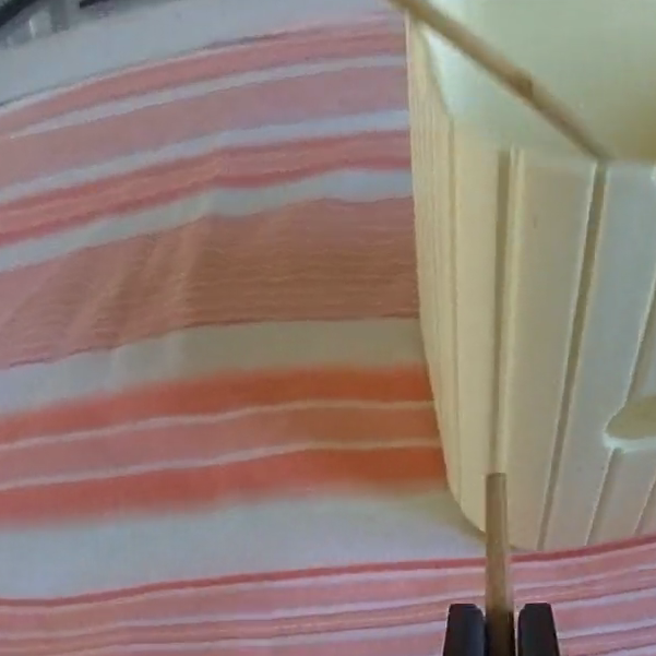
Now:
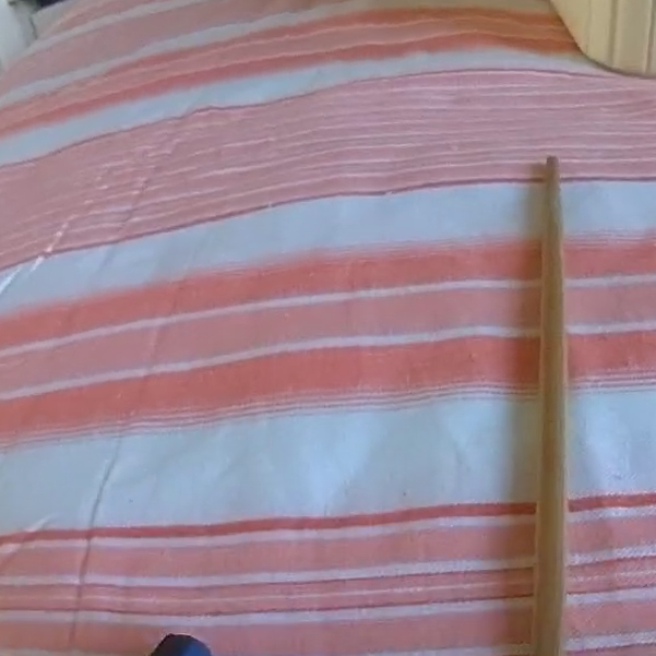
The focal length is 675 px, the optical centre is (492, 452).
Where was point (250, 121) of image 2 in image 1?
out of view
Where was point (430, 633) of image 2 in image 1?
out of view
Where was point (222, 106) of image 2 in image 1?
[10, 599]
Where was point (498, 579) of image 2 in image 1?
out of view
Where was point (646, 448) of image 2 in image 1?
out of view
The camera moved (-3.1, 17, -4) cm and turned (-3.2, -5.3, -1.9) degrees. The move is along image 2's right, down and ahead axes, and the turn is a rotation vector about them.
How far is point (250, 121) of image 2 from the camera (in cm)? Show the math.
Match in image 1: out of view, so can't triangulate
Depth by eye ≈ 21.7 cm
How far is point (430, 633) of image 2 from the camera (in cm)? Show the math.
Match in image 1: out of view, so can't triangulate
Depth by eye ≈ 11.2 cm
